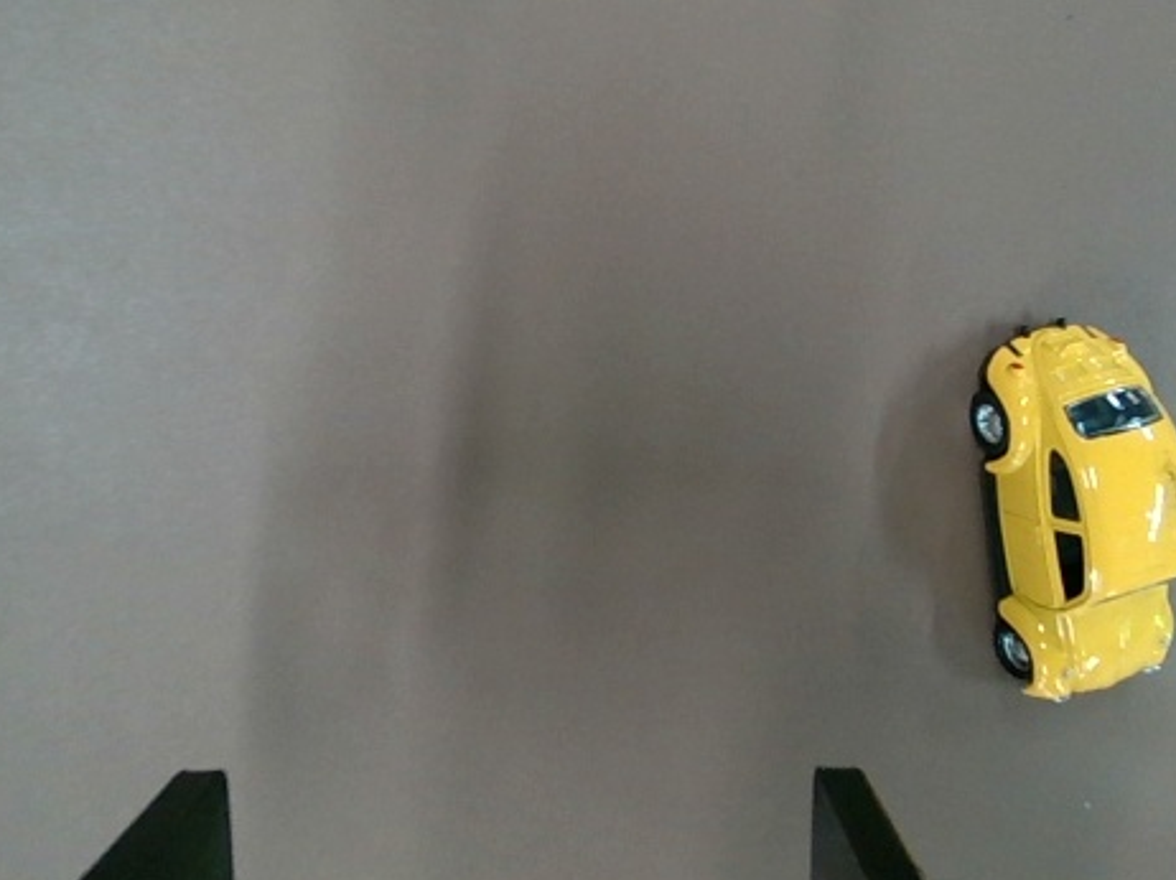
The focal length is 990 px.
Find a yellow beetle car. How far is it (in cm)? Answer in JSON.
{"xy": [1090, 492], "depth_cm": 24.8}
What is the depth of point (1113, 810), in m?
0.313
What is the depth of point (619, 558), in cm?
25.6
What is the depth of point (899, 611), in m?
0.281
